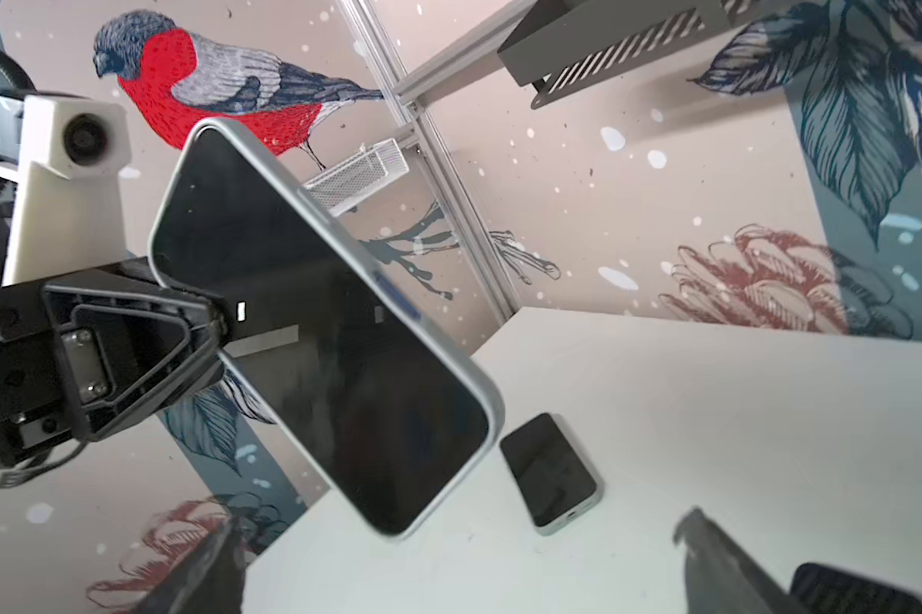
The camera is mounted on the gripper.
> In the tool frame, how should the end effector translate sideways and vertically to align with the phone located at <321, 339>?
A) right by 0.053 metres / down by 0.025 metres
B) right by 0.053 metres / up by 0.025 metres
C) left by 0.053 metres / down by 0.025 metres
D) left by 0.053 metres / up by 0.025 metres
C)
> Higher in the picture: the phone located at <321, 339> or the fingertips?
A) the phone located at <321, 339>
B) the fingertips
A)
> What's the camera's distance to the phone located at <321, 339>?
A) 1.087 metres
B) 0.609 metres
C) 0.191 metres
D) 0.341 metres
C)
